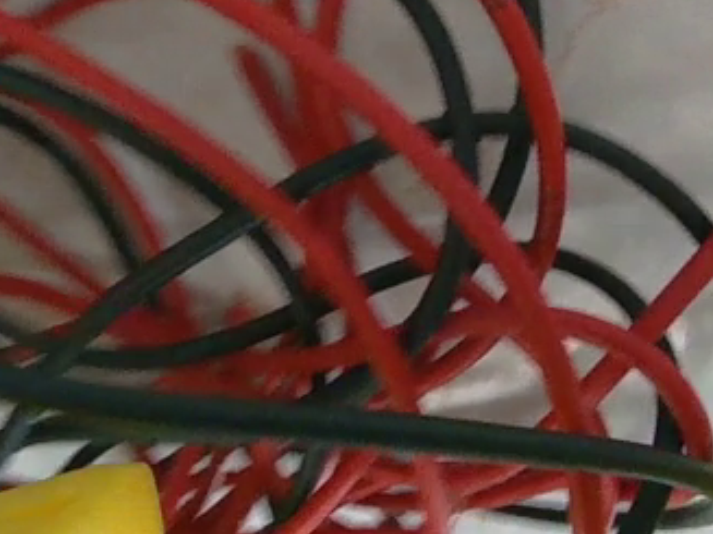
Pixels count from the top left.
Question: how far away is pixel [275, 284] from the camera in this shot
Answer: 5.2 in

Question: So how much further back is pixel [243, 328] than pixel [557, 123], then?
Answer: 0.8 in

Question: Range to pixel [175, 478]?
Answer: 5.0 in

Question: What is the distance between pixel [690, 421] and pixel [243, 328], measured point to point?
Answer: 2.4 in

Question: For this image, determine the depth of pixel [690, 421].
Answer: 4.0 in

Question: Which object lies further away from the lens, pixel [153, 44] or pixel [251, 415]?
Answer: pixel [153, 44]

